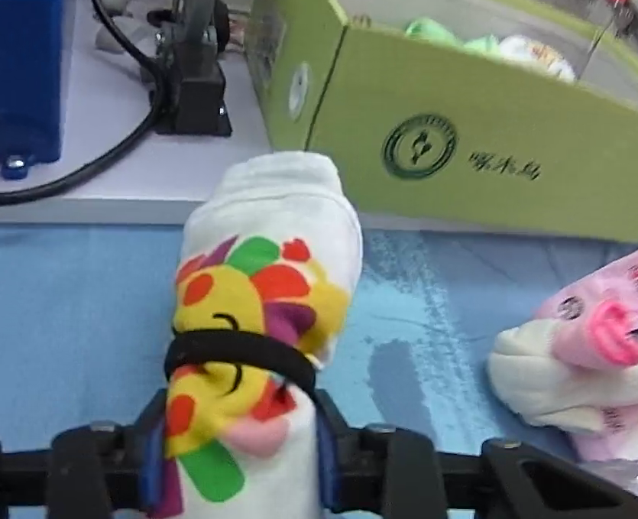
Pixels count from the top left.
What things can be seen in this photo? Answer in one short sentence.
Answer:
There is a rolled white cloth held by a black band, a green box, a black cable, a pink and white bundle, a blue object and a black gripper.
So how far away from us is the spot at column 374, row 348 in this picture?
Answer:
About 233 mm.
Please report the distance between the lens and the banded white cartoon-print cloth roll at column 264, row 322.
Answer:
I'd estimate 129 mm.
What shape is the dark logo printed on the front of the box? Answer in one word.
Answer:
Round
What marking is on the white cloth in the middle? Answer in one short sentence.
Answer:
It has a colourful print with a yellow smiling face surrounded by bright patches.
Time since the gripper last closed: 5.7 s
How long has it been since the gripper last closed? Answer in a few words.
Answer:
5.7 seconds
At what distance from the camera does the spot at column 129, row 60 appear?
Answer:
It's 305 mm away.
